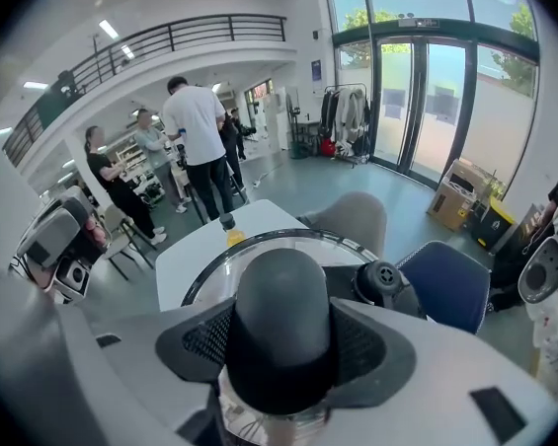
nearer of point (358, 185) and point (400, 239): point (400, 239)
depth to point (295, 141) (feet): 14
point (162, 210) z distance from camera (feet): 9
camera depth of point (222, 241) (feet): 2
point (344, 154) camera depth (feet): 11
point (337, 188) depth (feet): 8
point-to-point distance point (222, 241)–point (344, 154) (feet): 13
